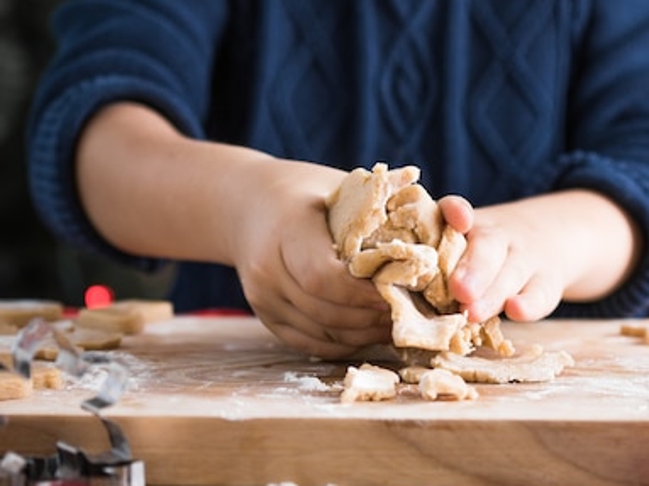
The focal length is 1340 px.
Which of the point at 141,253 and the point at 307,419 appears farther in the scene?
the point at 141,253

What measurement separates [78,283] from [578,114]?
1316mm

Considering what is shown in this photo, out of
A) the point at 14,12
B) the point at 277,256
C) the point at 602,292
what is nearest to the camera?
the point at 277,256

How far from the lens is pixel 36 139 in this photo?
1544mm

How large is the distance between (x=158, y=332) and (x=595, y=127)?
617mm

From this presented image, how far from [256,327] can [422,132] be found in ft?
1.41

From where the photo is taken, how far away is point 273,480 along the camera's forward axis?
91 cm

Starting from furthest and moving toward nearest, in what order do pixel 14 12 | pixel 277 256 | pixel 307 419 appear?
pixel 14 12 > pixel 277 256 > pixel 307 419

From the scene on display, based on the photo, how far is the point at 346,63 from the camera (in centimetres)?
166

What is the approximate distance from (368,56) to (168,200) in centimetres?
38

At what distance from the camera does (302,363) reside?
1141mm

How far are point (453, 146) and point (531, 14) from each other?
0.19m

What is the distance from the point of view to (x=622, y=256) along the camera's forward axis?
4.65 ft

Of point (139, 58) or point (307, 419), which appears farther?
point (139, 58)

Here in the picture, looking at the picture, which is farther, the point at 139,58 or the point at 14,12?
the point at 14,12

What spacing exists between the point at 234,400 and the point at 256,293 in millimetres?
185

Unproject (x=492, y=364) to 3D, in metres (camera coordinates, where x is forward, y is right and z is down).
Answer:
(1.05, 0.13, 0.10)

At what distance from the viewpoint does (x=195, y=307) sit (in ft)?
5.81

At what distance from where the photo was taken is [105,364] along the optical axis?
983 mm

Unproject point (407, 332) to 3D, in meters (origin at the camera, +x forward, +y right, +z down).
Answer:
(1.02, 0.06, 0.07)

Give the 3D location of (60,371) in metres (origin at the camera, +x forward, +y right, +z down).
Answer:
(1.04, -0.20, 0.10)

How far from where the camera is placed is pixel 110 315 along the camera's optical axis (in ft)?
4.21

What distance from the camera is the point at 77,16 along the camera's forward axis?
161 centimetres
